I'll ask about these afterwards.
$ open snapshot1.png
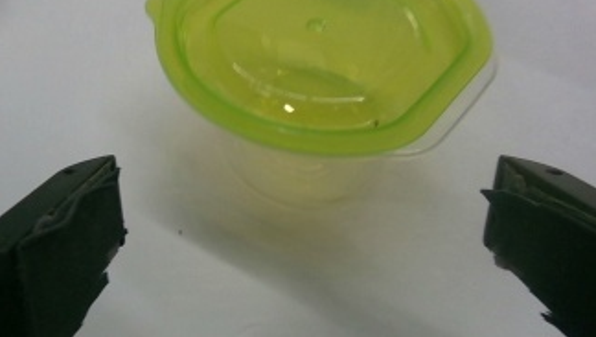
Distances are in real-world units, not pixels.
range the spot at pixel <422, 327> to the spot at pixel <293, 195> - 67 millimeters.
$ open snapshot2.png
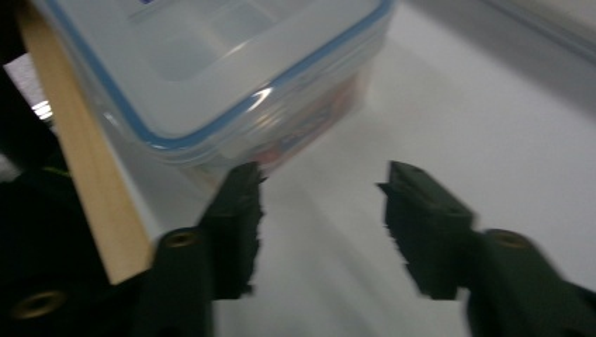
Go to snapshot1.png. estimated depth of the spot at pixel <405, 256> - 157 millimeters.
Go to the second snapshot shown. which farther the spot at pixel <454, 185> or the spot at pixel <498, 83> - The spot at pixel <498, 83>.
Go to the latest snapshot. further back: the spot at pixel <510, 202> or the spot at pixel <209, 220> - The spot at pixel <510, 202>.
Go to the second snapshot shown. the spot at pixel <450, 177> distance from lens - 160 millimeters.
